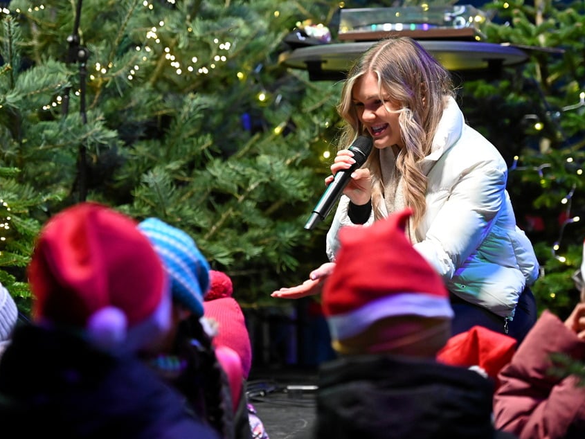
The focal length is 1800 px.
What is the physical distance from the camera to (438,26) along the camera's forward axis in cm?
751

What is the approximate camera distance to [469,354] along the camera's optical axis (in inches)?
134

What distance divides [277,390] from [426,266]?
210 inches

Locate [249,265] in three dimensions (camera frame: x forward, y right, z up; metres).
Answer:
(8.41, -0.20, -0.22)

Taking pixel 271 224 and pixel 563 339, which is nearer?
pixel 563 339

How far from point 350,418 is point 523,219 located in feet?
22.6

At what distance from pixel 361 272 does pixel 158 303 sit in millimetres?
334

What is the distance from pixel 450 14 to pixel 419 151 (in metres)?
3.29

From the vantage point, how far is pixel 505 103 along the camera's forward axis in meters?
9.24

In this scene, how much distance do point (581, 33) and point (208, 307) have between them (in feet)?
14.2

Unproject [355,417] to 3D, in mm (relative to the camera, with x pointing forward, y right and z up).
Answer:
(2458, 86, -270)

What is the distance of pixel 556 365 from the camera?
9.45ft

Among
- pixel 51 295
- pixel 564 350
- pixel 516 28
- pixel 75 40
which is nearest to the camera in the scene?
pixel 51 295

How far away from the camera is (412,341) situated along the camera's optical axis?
260 cm

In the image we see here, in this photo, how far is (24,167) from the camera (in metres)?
6.97

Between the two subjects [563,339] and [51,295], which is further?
[563,339]

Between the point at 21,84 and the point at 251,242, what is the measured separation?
1.84 meters

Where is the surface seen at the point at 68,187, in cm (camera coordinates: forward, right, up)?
(766, -95, 14)

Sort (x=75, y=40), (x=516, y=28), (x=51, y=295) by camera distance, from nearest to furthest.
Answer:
(x=51, y=295) < (x=75, y=40) < (x=516, y=28)

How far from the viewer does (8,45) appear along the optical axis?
6244mm

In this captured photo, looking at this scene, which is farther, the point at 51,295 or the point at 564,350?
the point at 564,350

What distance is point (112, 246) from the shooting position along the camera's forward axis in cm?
232

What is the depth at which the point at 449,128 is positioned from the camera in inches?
175
